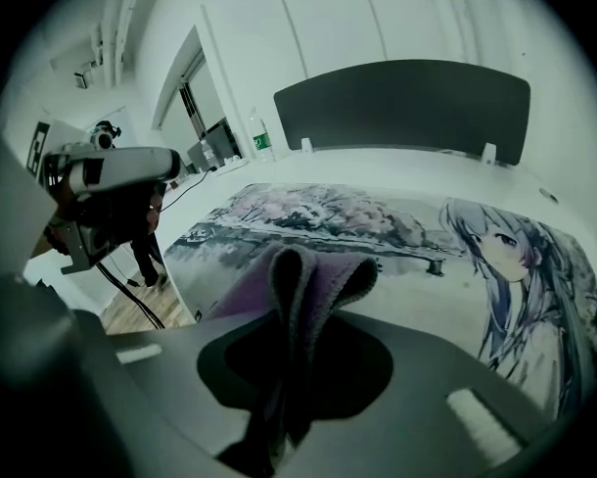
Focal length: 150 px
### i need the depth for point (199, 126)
Around 1.107 m.

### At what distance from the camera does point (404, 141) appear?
Around 0.324 m.

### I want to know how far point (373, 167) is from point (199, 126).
Around 1.734 m.

